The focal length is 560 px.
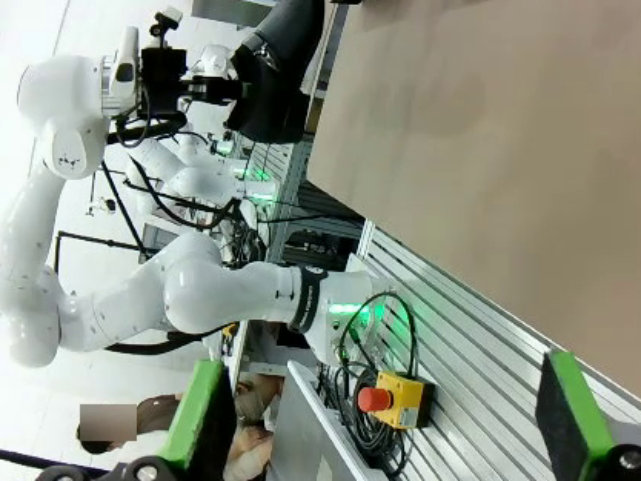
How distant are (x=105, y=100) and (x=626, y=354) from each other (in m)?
0.667

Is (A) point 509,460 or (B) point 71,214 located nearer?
(A) point 509,460

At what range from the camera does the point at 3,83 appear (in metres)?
4.242

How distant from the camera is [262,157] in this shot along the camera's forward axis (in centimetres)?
249.8

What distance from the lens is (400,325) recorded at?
94.9cm

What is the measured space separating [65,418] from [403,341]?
3049 mm

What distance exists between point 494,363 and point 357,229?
5.045 ft

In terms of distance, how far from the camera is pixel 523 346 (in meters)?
0.635

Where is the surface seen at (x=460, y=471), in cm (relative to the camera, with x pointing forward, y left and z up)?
(70.4, -18.7, -31.9)

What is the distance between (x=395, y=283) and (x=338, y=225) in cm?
120.9

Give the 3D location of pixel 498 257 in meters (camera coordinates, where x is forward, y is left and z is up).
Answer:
(0.499, -0.165, -0.017)

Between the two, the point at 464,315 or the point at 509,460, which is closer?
the point at 509,460

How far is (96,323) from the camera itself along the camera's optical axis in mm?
923

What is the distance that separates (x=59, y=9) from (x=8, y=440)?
3.548 meters

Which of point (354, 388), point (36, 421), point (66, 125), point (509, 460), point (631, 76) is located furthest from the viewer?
point (36, 421)

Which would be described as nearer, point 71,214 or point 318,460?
point 318,460

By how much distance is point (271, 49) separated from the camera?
720 mm

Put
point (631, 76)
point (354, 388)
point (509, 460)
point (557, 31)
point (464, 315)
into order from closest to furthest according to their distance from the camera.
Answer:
point (631, 76), point (557, 31), point (509, 460), point (464, 315), point (354, 388)

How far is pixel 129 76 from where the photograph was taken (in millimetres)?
676

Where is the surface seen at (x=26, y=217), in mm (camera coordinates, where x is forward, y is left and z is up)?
(817, 477, 33)

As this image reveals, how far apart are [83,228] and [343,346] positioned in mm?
3921

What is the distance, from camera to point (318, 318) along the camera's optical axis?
104.2 cm

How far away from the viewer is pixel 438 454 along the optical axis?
76.0cm
